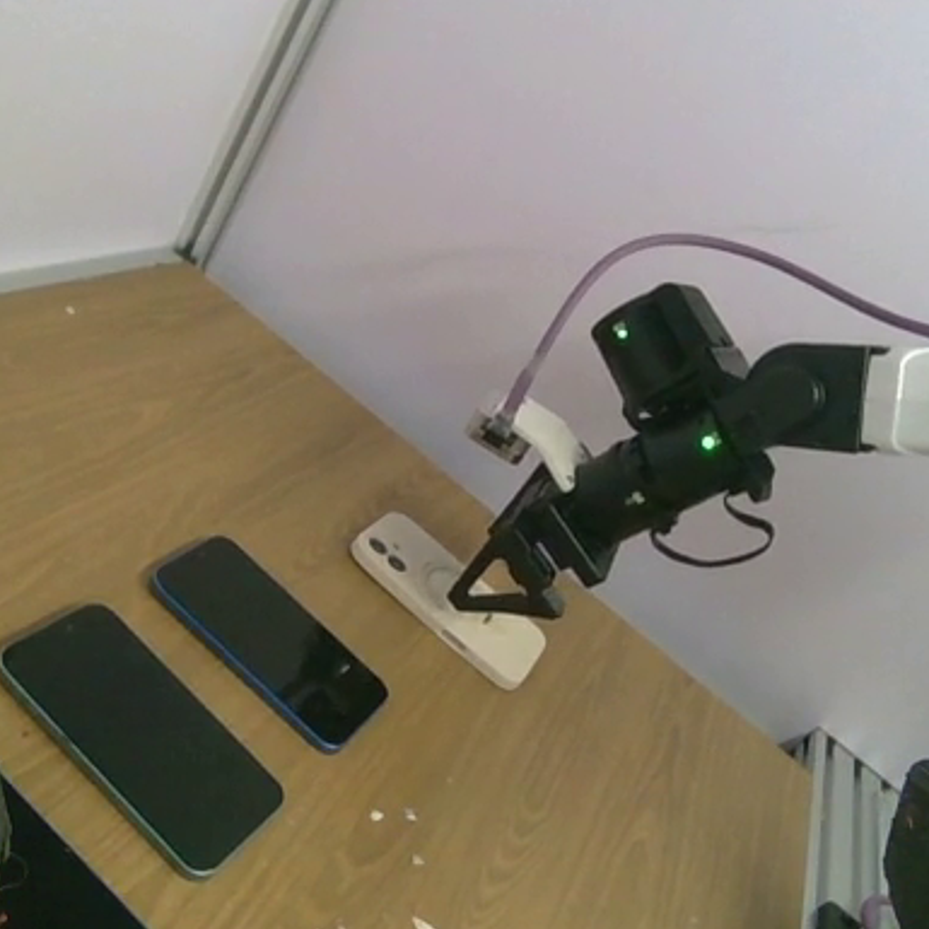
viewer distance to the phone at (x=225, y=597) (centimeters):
55.5
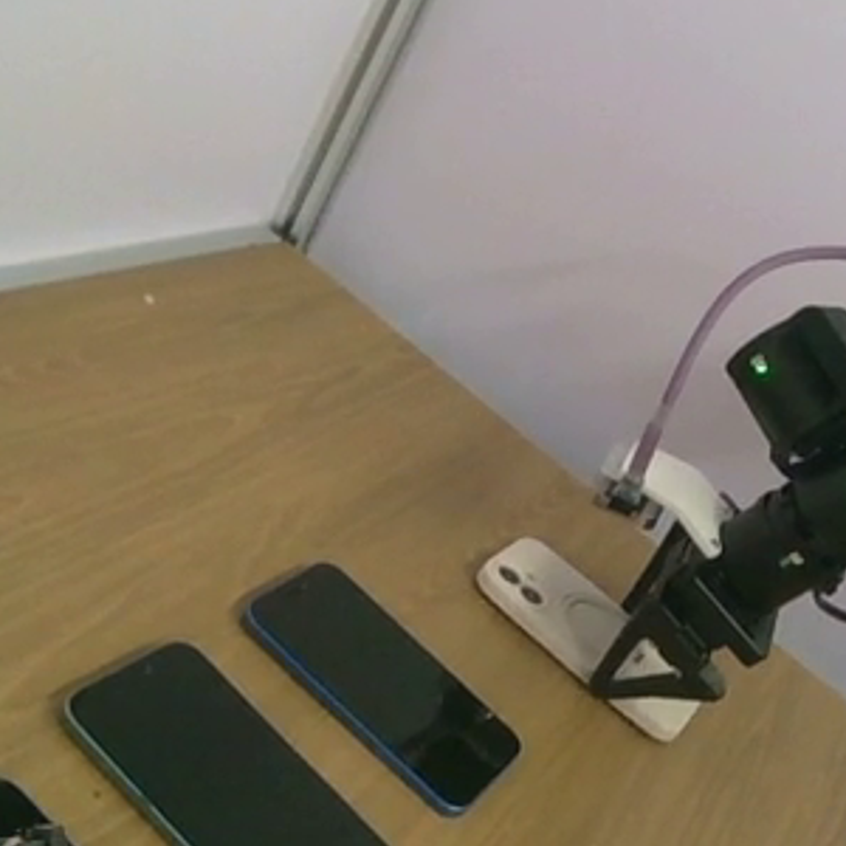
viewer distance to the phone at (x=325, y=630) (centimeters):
55.5
